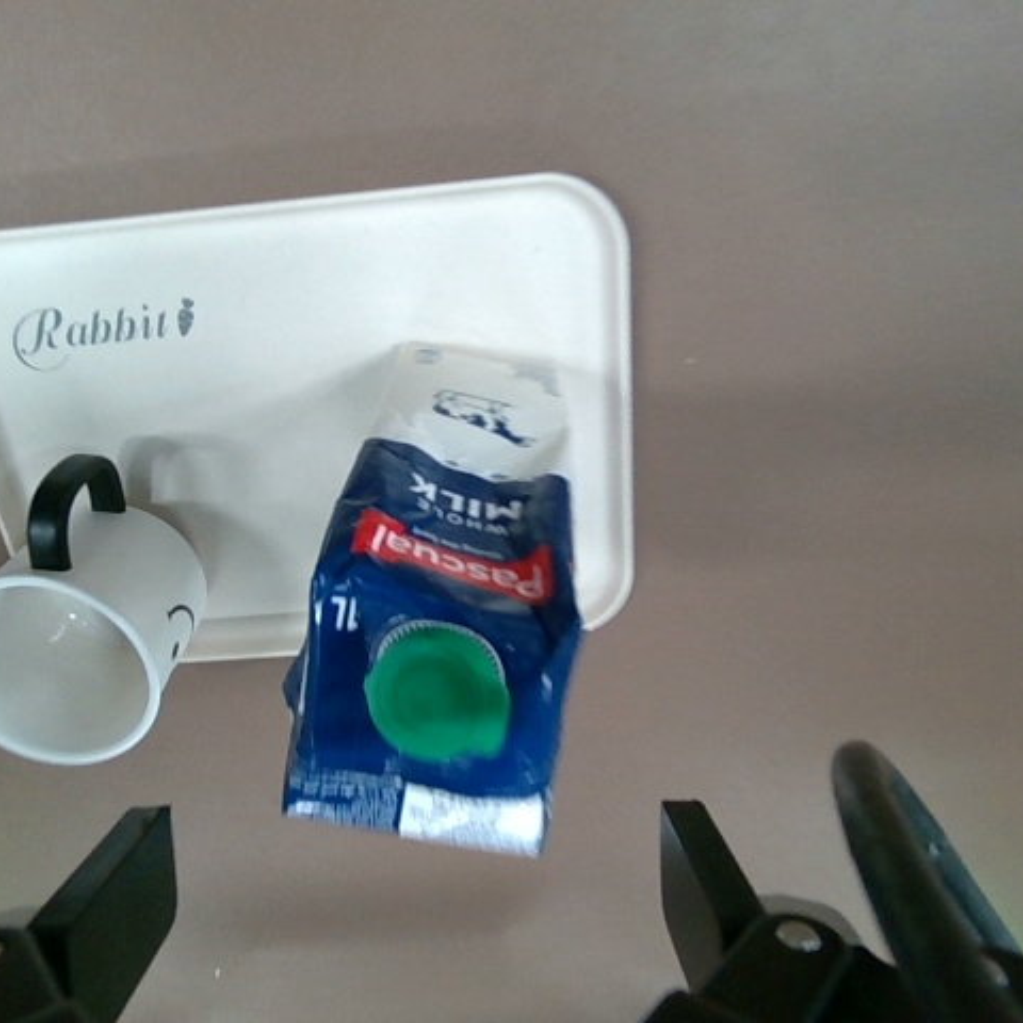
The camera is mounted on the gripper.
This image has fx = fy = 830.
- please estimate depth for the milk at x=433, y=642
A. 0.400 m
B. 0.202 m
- B.
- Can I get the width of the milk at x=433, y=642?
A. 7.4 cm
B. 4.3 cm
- A.
